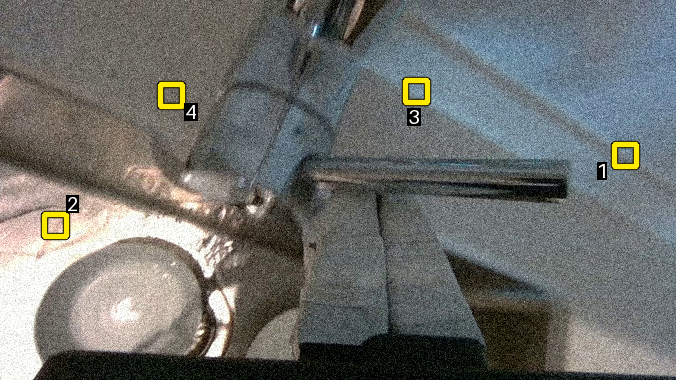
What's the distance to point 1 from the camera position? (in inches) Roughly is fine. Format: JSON {"value_in": 11}
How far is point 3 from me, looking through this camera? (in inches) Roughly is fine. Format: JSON {"value_in": 10}
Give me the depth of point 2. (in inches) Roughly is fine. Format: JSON {"value_in": 13}
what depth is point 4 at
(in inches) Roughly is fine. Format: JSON {"value_in": 8}
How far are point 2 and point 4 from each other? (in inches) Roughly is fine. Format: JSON {"value_in": 10}
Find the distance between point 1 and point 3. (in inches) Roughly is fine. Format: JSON {"value_in": 7}
